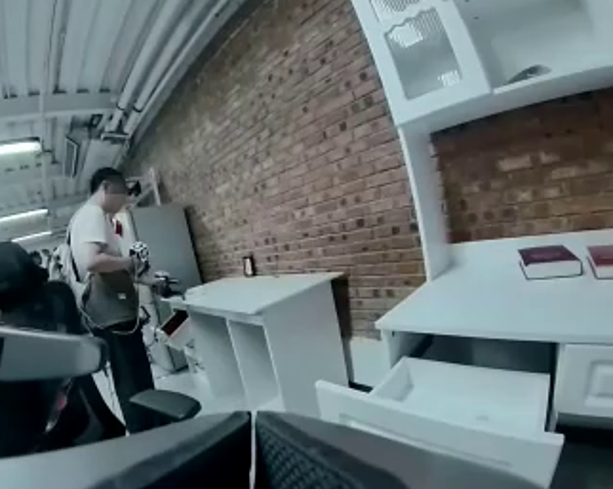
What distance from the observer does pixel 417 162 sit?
0.972 metres

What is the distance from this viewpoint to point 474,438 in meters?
0.323

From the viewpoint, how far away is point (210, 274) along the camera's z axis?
2.515 meters

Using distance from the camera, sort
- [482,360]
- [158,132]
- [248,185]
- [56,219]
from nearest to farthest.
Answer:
[482,360] < [248,185] < [158,132] < [56,219]

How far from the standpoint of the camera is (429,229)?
3.174ft

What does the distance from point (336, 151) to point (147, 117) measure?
248.9 cm

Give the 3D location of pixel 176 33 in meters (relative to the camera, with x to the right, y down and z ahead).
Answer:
(-0.844, -1.512, 1.644)

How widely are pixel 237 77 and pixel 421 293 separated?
1.786 metres

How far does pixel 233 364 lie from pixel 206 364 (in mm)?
182

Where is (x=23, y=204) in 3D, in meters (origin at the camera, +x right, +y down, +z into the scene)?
(-4.587, -0.772, 3.347)

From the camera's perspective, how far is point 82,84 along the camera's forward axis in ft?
7.039

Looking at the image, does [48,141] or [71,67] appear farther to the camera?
[48,141]

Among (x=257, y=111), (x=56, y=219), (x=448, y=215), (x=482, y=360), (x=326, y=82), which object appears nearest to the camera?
(x=482, y=360)

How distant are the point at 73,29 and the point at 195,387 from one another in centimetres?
298.4

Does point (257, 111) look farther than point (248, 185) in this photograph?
No

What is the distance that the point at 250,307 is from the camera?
3.852 feet

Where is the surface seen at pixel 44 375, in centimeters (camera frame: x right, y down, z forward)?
(-15.5, 7.9, 11.8)

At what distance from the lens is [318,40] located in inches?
53.46

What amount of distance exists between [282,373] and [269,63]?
1.722m

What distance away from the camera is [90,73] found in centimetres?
206.1

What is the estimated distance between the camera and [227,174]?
2.054 m

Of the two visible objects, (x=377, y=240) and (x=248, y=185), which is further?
(x=248, y=185)

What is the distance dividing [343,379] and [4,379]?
1604 millimetres
